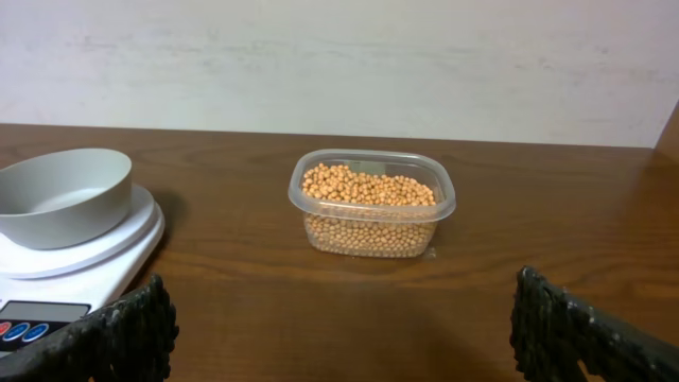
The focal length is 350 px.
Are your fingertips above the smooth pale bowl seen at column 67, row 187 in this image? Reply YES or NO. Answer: NO
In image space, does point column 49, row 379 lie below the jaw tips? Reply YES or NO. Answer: YES
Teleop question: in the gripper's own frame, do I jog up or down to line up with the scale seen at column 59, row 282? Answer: down
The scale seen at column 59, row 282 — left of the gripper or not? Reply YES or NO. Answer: YES
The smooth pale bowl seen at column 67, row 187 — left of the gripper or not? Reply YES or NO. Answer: YES
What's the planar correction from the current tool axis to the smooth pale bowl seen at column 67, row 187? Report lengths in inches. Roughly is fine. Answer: 11 inches to the left; 3 inches down
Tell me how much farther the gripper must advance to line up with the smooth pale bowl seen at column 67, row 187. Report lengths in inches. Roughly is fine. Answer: 10 inches
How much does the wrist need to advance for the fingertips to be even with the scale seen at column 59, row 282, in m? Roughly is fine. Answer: 0.15 metres
